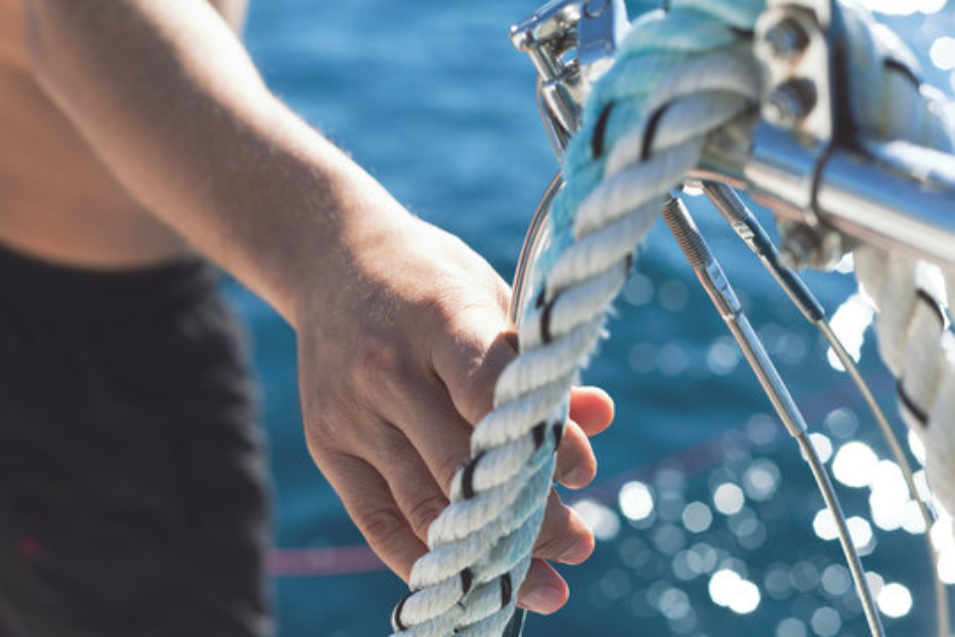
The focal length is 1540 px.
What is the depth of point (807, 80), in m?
0.631
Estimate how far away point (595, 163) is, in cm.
68.7
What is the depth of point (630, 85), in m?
0.673
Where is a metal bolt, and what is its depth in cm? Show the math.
Position in the image: (810, 248)
Endpoints: (780, 248), (844, 248)
Apparent span = 844 − 780 = 64 px
Physical span ≈ 2.7 cm
Distance from the camera = focal length × physical span / apparent span = 1540 × 2.7 / 64 = 65.0 cm
